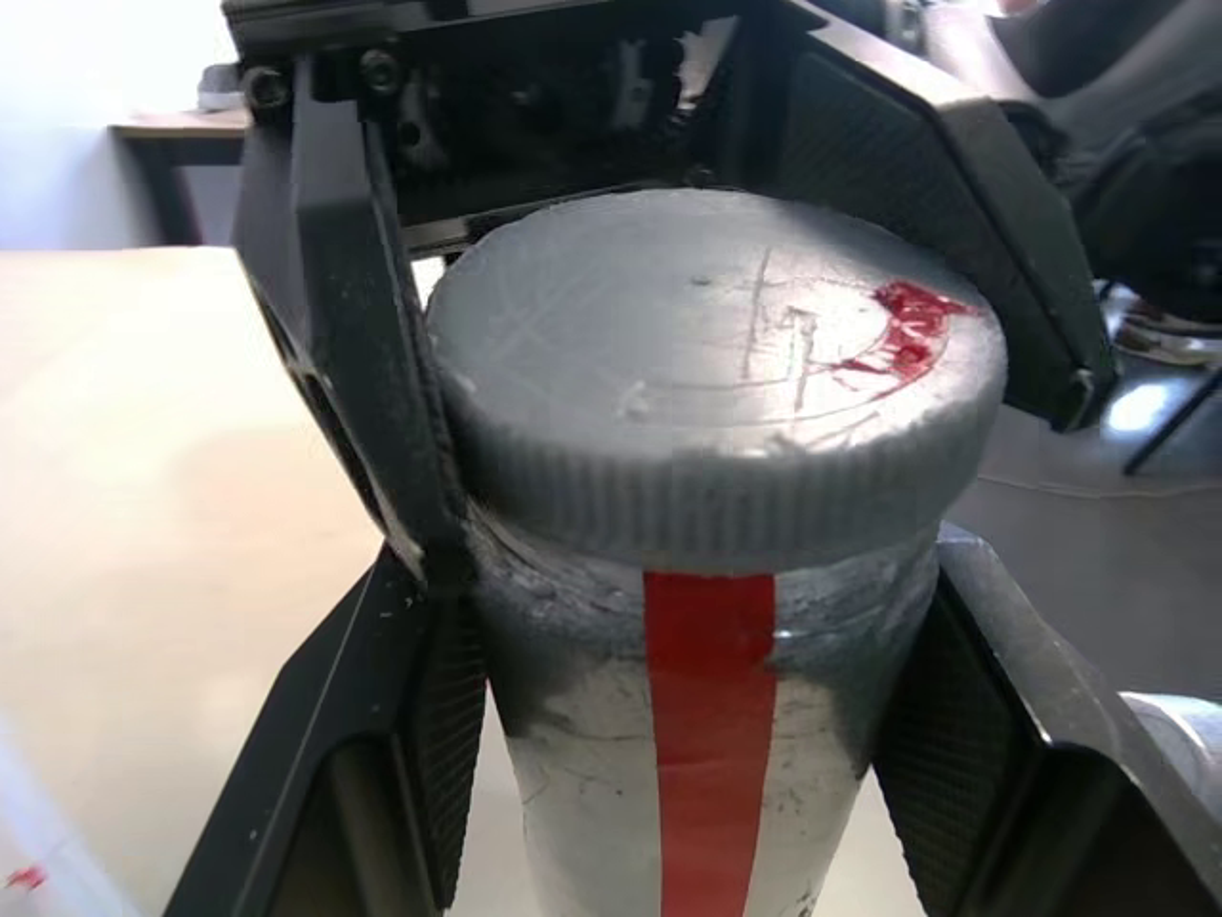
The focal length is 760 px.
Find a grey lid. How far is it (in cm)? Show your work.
Location: (697, 381)
Opposite edges: (442, 381), (1003, 381)
Apparent size = 1003 - 442 = 561 px
Actual size ≈ 4.3 cm
Depth = focal length * actual size / apparent size = 760 * 4.3 / 561 = 5.8 cm
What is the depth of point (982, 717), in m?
0.06
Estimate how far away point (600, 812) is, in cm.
7.3
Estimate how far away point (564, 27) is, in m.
0.10
